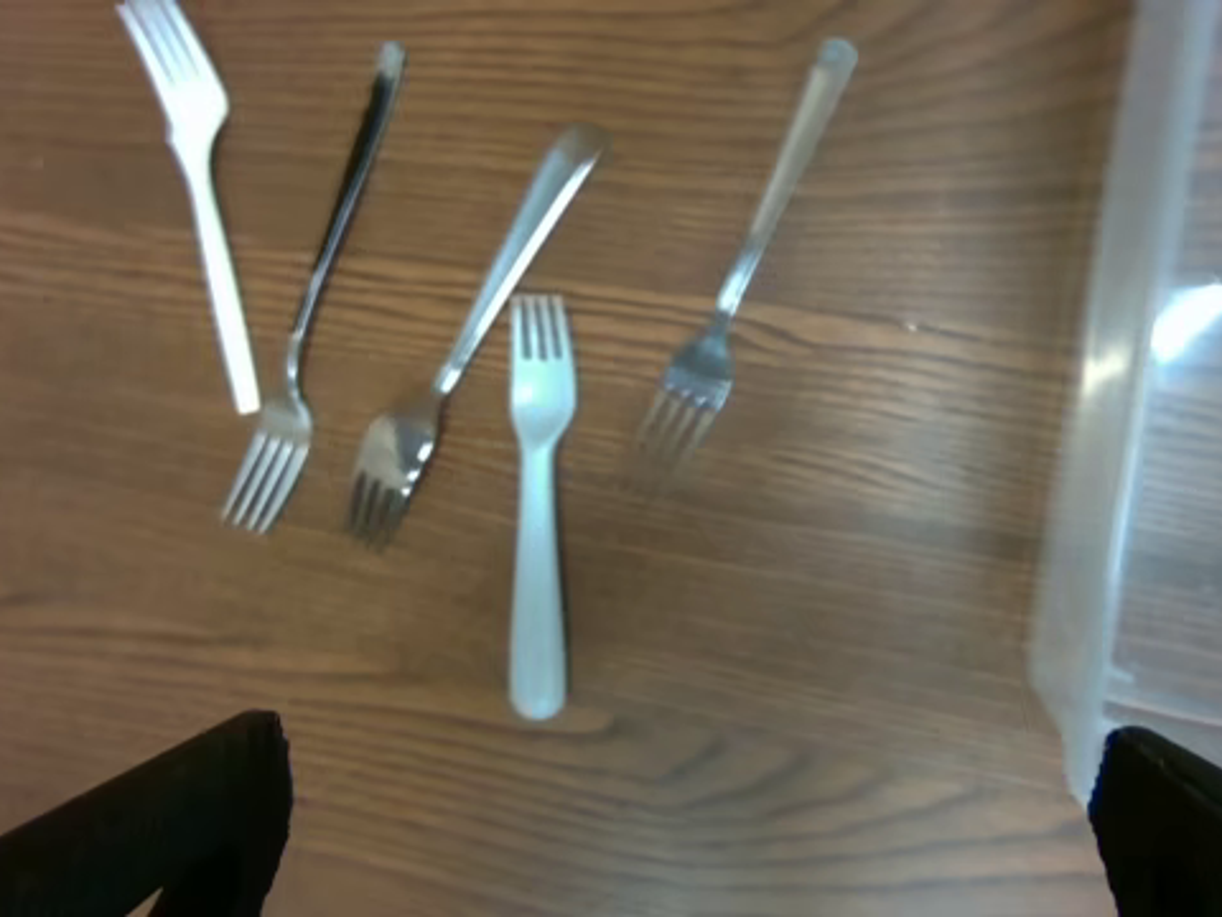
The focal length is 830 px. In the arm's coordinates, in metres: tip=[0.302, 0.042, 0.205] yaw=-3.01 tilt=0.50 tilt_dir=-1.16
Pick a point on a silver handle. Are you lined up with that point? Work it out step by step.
Silver handle: pixel (579, 149)
Going straight down, the gripper lands at: (779, 569)
Offset right in the picture ≈ -0.077 m
Offset up in the picture ≈ 0.158 m
Picture right, in the arm's axes = (cos(yaw), sin(yaw)) = (cos(-3.01), sin(-3.01)) = (-0.991, -0.131)
Picture up, in the arm's axes = (-sin(yaw), cos(yaw)) = (0.131, -0.991)
Move = offset right · picture right + offset up · picture up = -0.077 · (-0.991, -0.131) + 0.158 · (0.131, -0.991) = (0.097, -0.146) m
Target = tip + move = (0.302, 0.042) + (0.097, -0.146) = (0.399, -0.104) m
Distance to move = √(0.097² + (-0.146)²) = 0.175 m
Lined up (within 0.02 m)? 0.175 ≥ 0.02, so no
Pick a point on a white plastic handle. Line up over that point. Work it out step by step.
White plastic handle: pixel (538, 599)
Going straight down, the gripper lands at: (779, 569)
Offset right in the picture ≈ -0.092 m
Offset up in the picture ≈ -0.013 m
Picture right, in the arm's axes = (cos(yaw), sin(yaw)) = (cos(-3.01), sin(-3.01)) = (-0.991, -0.131)
Picture up, in the arm's axes = (-sin(yaw), cos(yaw)) = (0.131, -0.991)
Move = offset right · picture right + offset up · picture up = -0.092 · (-0.991, -0.131) + (-0.013) · (0.131, -0.991) = (0.089, 0.025) m
Target = tip + move = (0.302, 0.042) + (0.089, 0.025) = (0.391, 0.067) m
Distance to move = √(0.089² + 0.025²) = 0.092 m
Lined up before the move (within 0.02 m)? 0.092 ≥ 0.02, so no
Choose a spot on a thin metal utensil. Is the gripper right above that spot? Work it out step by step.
Thin metal utensil: pixel (403, 434)
Going straight down, the gripper lands at: (779, 569)
Offset right in the picture ≈ -0.143 m
Offset up in the picture ≈ 0.049 m
Picture right, in the arm's axes = (cos(yaw), sin(yaw)) = (cos(-3.01), sin(-3.01)) = (-0.991, -0.131)
Picture up, in the arm's axes = (-sin(yaw), cos(yaw)) = (0.131, -0.991)
Move = offset right · picture right + offset up · picture up = -0.143 · (-0.991, -0.131) + 0.049 · (0.131, -0.991) = (0.148, -0.030) m
Target = tip + move = (0.302, 0.042) + (0.148, -0.030) = (0.450, 0.012) m
Distance to move = √(0.148² + (-0.030)²) = 0.151 m
Lined up (within 0.02 m)? 0.151 ≥ 0.02, so no
